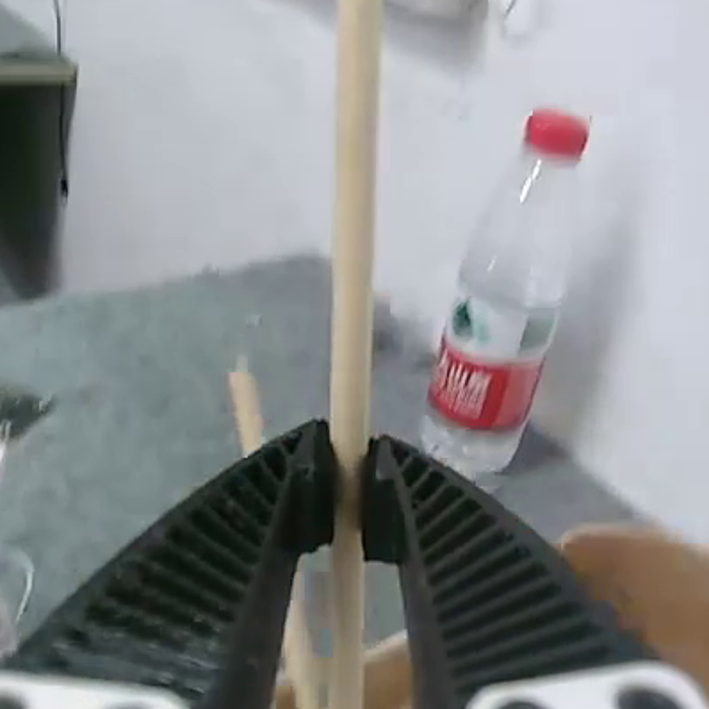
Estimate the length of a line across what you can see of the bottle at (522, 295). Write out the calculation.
Real span ~ 5.5 cm
Edges: (458, 279), (560, 306)
Apparent span = sqrt((560 - 458)**2 + (306 - 279)**2) = 106 px
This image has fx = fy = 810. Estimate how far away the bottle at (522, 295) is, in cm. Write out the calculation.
Distance = focal length * real span / apparent span = 810 * 5.5 / 106 = 42.0 cm
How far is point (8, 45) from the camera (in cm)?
100.3
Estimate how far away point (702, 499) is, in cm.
44.7
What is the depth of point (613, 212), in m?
0.452
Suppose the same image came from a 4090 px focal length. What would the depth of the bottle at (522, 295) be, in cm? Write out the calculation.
Distance = focal length * real span / apparent span = 4090 * 5.5 / 106 = 212.2 cm
